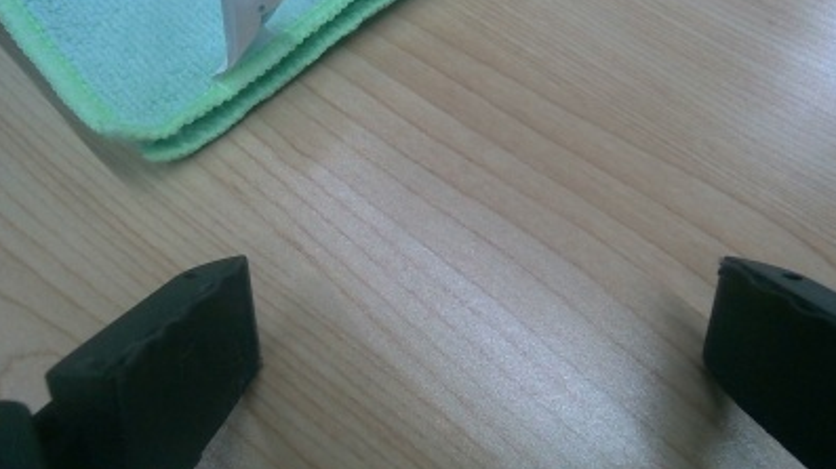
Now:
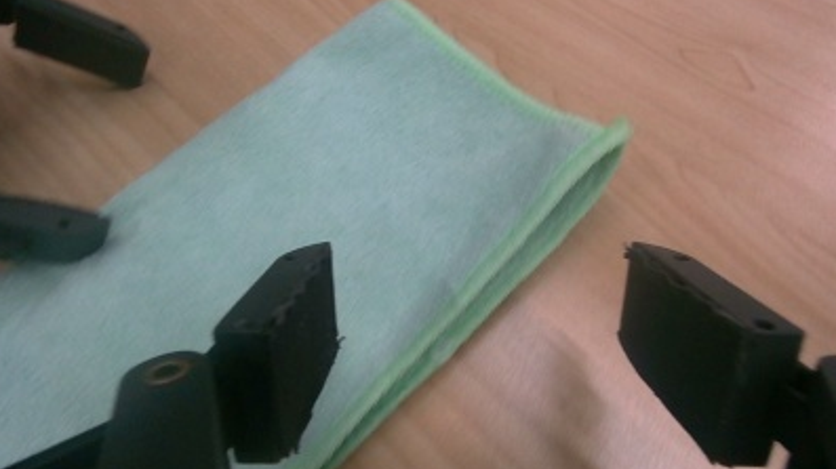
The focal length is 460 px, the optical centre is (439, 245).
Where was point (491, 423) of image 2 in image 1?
[450, 65]
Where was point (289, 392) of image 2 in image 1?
on the gripper
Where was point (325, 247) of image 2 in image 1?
on the gripper
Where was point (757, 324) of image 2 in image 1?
on the gripper
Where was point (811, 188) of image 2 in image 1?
out of view
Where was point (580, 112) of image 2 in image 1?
out of view
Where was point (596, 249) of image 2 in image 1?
out of view
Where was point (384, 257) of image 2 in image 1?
out of view
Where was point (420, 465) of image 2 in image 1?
[384, 95]
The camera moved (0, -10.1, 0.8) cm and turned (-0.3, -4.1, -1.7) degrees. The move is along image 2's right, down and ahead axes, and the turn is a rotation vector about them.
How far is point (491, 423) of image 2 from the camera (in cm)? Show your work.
Match in image 1: (450, 65)
Lens distortion: small
Corrected for the turn = (450, 65) rotated by (0.3, 4.1, 1.7) degrees = (489, 62)
Parallax in y = 62 - 423 = -361 px
Pixels from centre = 62 - 245 = -183 px
Depth = (focal length * move down - pixels from centre * move ahead) / parallax = (460 * (-10.1) - (-183) * 0.8) / (-361) = (-4646 - (-146.4)) / (-361) = -4499.6 / (-361) = 12.5 cm
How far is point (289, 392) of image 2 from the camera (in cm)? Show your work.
Match in image 1: it moves with the camera, so can't triangulate
Depth ~ 7.2 cm
